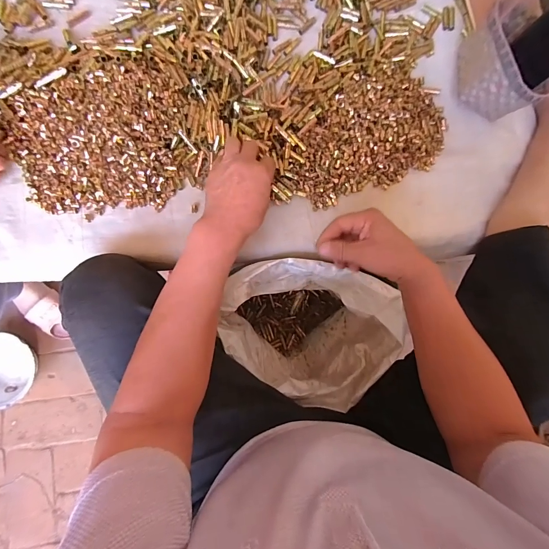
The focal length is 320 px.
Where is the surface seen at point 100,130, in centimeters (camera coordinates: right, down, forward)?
(-24.6, -20.5, 45.1)

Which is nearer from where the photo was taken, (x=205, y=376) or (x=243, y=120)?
(x=205, y=376)

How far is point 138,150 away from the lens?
1.489 feet

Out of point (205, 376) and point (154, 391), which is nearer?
point (154, 391)

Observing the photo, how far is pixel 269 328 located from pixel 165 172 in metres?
0.455

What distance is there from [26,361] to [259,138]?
871 mm

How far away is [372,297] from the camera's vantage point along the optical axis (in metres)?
0.501

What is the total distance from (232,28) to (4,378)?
957mm

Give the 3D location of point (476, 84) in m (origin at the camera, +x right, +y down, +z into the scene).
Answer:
(0.311, -0.292, 0.488)

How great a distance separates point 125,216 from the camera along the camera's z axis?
472mm

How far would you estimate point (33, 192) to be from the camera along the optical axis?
46.2 cm

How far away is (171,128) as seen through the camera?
0.470m

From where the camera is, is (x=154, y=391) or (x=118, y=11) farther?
(x=118, y=11)

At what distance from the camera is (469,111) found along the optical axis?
0.535 m

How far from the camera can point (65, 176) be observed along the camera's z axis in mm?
464

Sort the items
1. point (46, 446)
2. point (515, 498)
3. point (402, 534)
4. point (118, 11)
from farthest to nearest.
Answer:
point (46, 446) > point (118, 11) > point (515, 498) > point (402, 534)

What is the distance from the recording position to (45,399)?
0.808m

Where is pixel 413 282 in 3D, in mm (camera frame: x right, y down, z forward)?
(175, 10, 401)

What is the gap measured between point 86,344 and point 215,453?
21.5 centimetres

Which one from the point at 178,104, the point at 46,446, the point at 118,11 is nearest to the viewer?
the point at 178,104

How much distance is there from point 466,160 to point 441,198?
7.7cm

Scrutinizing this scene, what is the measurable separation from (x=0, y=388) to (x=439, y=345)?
3.292 feet

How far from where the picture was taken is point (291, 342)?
2.652 feet
